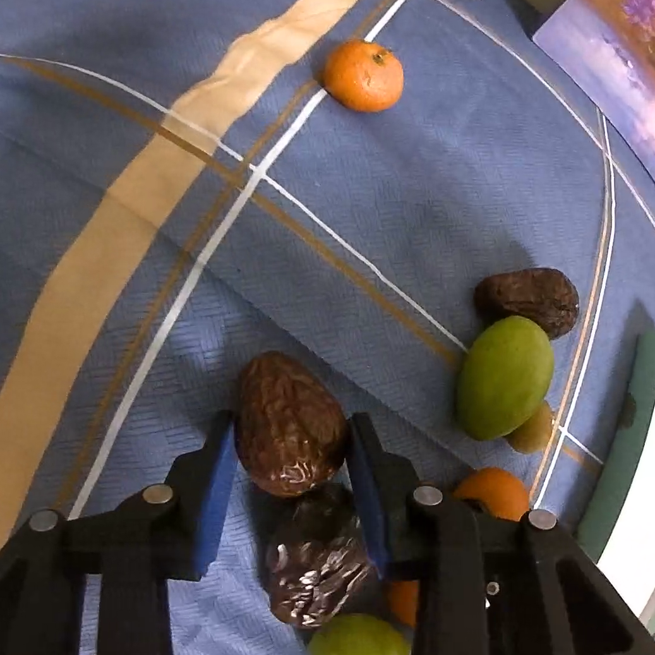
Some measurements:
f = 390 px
the wrinkled brown avocado, width
a) 1.5 cm b) 3.2 cm c) 6.9 cm
Answer: b)
What depth does the camera see the wrinkled brown avocado at?
a) 10.2 cm b) 16.7 cm c) 27.2 cm d) 6.3 cm
Answer: a)
